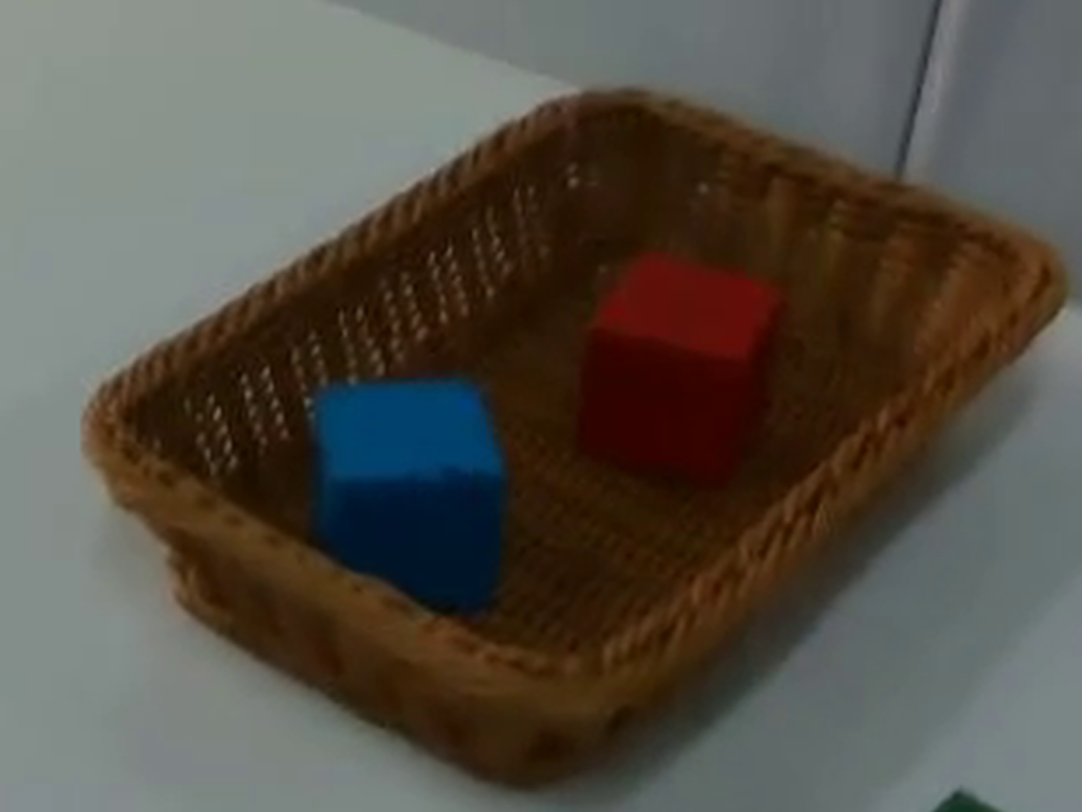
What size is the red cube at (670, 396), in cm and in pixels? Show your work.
True size: about 6.9 cm
Opposite edges: (657, 474), (694, 264)
Size in the image = sqrt((694 - 657)^2 + (474 - 264)^2) = 213 px
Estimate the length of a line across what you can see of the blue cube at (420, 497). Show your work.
True size: about 5.3 cm
Opposite edges: (316, 497), (502, 497)
Size in the image = 502 - 316 = 186 px
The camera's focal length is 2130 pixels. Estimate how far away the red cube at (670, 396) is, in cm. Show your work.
Distance from the camera = focal length * true size / size in the image = 2130 * 6.9 / 213 = 69.0 cm
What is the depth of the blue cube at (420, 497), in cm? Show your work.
Distance from the camera = focal length * true size / size in the image = 2130 * 5.3 / 186 = 60.7 cm
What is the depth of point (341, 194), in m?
0.850
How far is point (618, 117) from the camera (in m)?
0.769
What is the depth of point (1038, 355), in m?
0.763
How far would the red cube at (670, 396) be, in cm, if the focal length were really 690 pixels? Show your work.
Distance from the camera = focal length * true size / size in the image = 690 * 6.9 / 213 = 22.4 cm
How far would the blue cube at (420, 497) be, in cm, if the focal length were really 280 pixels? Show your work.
Distance from the camera = focal length * true size / size in the image = 280 * 5.3 / 186 = 8.0 cm
